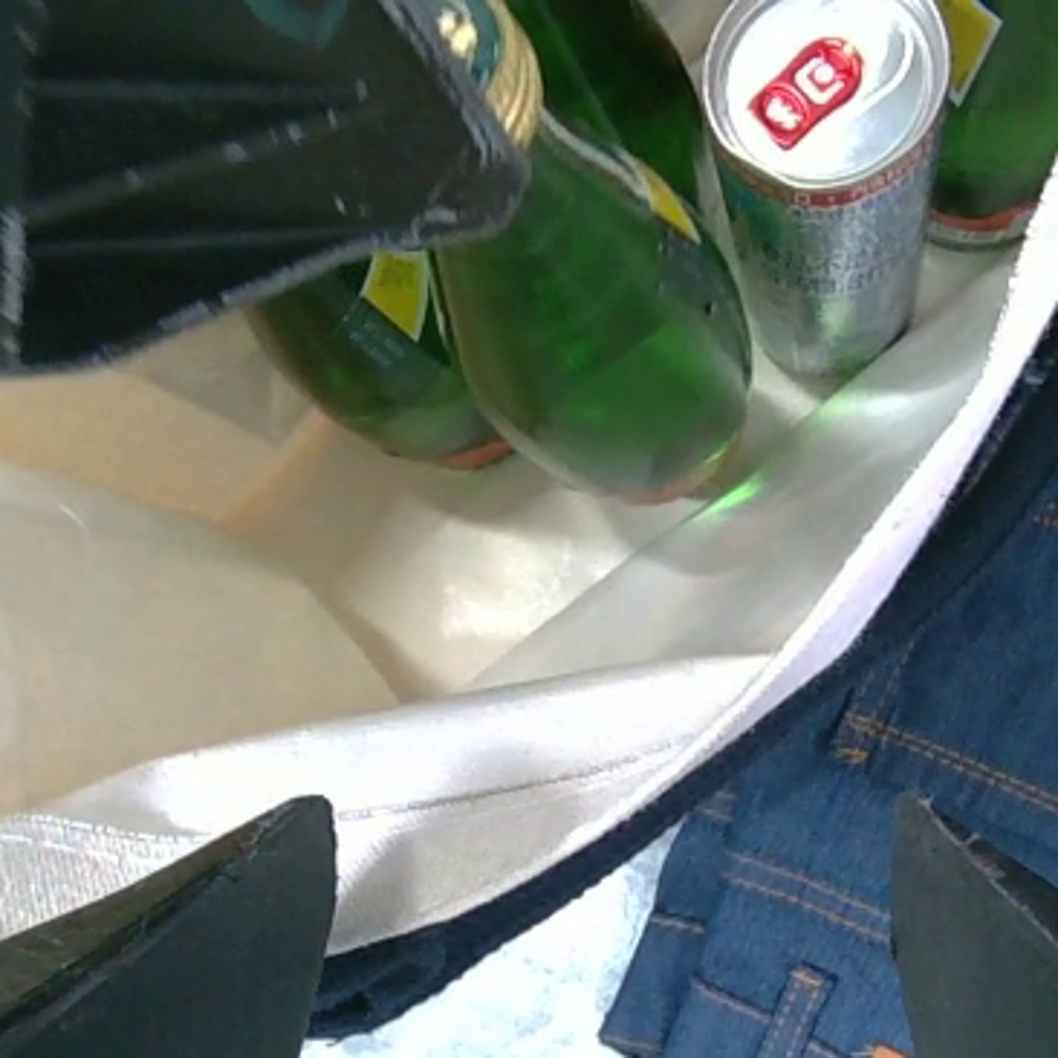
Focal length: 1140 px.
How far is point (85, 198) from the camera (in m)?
0.13
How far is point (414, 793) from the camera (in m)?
0.16
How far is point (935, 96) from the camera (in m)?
0.23
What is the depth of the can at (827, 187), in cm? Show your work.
Real size: about 4.6 cm
Edge pixels: (724, 187), (929, 187)
Size in pixels = 929 - 724 = 205 px
Depth = focal length * real size / size in pixels = 1140 * 4.6 / 205 = 25.6 cm
